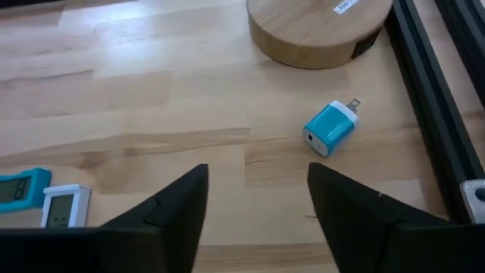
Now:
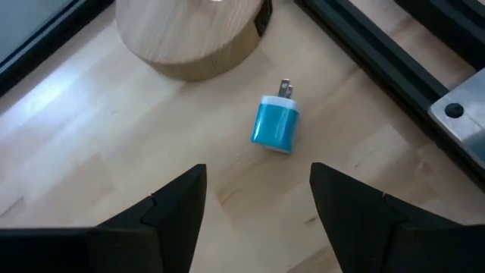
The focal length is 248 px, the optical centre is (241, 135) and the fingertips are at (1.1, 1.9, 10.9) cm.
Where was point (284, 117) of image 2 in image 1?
[344, 124]
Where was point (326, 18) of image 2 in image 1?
[414, 74]
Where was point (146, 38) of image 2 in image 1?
[269, 7]
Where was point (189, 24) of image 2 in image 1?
[305, 16]
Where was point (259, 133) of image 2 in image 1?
[316, 124]
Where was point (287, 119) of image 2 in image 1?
[344, 126]
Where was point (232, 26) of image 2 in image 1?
[338, 36]
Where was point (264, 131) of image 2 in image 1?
[321, 125]
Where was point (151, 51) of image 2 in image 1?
[265, 19]
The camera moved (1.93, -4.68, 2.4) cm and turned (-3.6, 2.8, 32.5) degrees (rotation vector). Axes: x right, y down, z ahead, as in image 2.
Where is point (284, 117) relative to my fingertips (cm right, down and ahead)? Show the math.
Match in image 1: (344, 124)
Lens distortion: small
With the camera's turn undone = (344, 124) rotated by (3.6, -2.8, -32.5) degrees = (306, 59)
Disparity in y = 59 - 117 = -58 px
Pixels from centre = 59 - 135 = -76 px
Depth = (focal length * move down - pixels from centre * move ahead) / disparity = (248 * (-4.68) - (-76) * 2.4) / (-58) = (-1160.64 - (-182.4)) / (-58) = -978.24 / (-58) = 16.9 cm
Right of the camera = (x - centre x) * depth / focal length = (284 - 241) * 16.9 / 248 = 2.9 cm
Down from the camera = (y - centre y) * depth / focal length = (117 - 135) * 16.9 / 248 = -1.2 cm
Offset = (right, down, depth) - fingertips = (2.9, -1.2, 16.9) - (1.1, 1.9, 10.9) = (1.8, -3.1, 6.0) cm
Between the fingers? no
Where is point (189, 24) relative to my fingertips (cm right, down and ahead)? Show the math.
Match in image 1: (305, 16)
Lens distortion: small
With the camera's turn undone = (305, 16) rotated by (3.6, -2.8, -32.5) degrees = (215, -16)
Disparity in y = -16 - 24 = -40 px
Pixels from centre = -16 - 135 = -151 px
Depth = (focal length * move down - pixels from centre * move ahead) / disparity = (248 * (-4.68) - (-151) * 2.4) / (-40) = (-1160.64 - (-362.4)) / (-40) = -798.24 / (-40) = 20.0 cm
Right of the camera = (x - centre x) * depth / focal length = (189 - 241) * 20.0 / 248 = -4.2 cm
Down from the camera = (y - centre y) * depth / focal length = (24 - 135) * 20.0 / 248 = -9.0 cm
Offset = (right, down, depth) - fingertips = (-4.2, -9.0, 20.0) - (1.1, 1.9, 10.9) = (-5.3, -10.9, 9.1) cm
Between the fingers? no
